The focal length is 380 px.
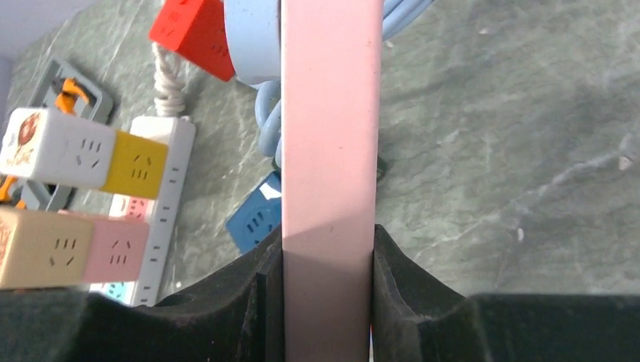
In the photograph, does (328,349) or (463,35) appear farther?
(463,35)

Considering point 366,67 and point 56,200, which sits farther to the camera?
point 56,200

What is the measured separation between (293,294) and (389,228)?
0.186 meters

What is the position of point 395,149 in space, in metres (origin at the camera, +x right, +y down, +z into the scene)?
(0.060, -0.025, 0.301)

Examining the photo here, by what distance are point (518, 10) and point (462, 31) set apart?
0.041m

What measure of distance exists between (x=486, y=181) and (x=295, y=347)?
19.4 centimetres

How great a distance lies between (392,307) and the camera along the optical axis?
0.072m

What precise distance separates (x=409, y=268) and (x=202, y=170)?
1.174 ft

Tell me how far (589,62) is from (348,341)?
0.243 meters

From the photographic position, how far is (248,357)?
3.23 inches

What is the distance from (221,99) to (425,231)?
0.270m

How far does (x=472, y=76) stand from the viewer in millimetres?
278

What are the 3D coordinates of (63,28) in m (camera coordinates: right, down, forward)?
(-0.440, -0.263, 0.686)

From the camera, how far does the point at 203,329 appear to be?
0.189 feet

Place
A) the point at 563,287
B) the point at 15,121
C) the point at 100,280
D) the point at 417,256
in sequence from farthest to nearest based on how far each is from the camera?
the point at 100,280, the point at 15,121, the point at 417,256, the point at 563,287

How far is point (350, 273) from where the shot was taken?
0.113 m

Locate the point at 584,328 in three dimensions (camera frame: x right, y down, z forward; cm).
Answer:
(2.2, 1.2, 3.0)

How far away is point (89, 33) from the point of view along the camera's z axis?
24.80 inches

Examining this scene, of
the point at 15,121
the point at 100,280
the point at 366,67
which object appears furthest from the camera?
the point at 100,280

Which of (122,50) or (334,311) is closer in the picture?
(334,311)

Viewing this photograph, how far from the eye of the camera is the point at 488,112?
0.874 feet

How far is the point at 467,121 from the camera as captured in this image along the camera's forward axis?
0.274 metres

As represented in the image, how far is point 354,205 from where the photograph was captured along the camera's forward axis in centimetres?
10.9
